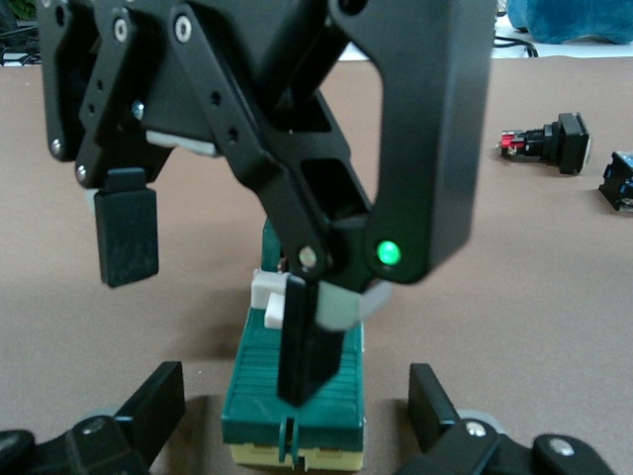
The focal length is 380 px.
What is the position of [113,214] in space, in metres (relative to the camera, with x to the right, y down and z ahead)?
(-0.074, -0.010, 0.137)

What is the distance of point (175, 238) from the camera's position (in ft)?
0.790

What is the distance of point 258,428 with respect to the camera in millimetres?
116

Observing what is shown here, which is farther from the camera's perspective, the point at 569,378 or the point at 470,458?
the point at 569,378

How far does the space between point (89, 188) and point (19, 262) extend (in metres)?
0.134

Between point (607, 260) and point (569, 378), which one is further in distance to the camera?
point (607, 260)

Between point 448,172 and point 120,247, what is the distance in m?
0.121

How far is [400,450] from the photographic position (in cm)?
13.6

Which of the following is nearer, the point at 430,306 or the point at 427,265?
the point at 427,265

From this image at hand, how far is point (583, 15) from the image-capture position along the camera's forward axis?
71.0 centimetres

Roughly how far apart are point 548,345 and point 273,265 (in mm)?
128

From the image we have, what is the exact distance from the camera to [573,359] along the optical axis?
16.5cm

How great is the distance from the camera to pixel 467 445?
99 mm

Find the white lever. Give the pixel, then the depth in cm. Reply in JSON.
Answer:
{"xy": [266, 296], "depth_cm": 13.5}

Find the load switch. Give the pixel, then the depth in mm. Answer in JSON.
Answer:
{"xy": [255, 378], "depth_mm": 125}

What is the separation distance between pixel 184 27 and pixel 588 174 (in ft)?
1.058

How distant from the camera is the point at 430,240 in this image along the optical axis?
0.076 metres

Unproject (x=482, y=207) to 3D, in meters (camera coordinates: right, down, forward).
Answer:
(0.113, -0.024, 0.266)

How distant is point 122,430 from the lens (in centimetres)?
10.5
